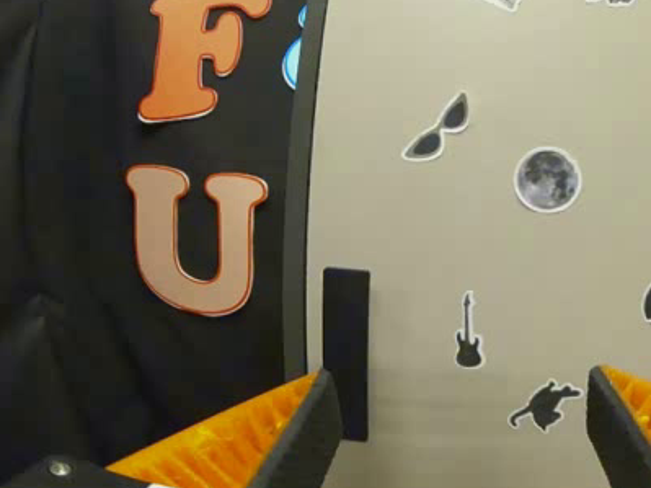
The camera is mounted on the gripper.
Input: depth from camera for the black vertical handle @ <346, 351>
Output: 42.5 centimeters.
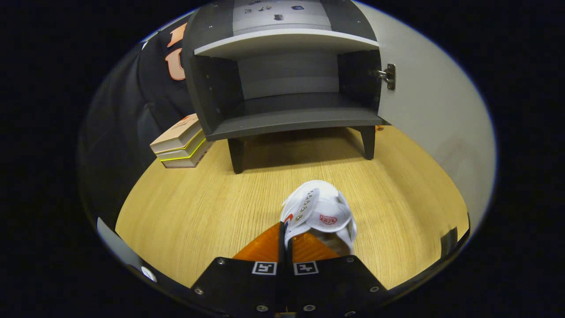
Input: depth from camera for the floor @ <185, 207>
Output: 25.1 centimeters.
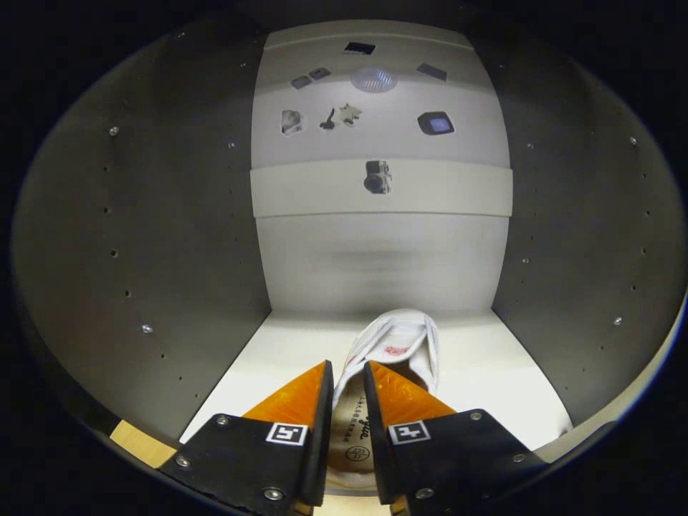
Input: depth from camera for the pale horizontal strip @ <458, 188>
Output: 26.0 centimeters.
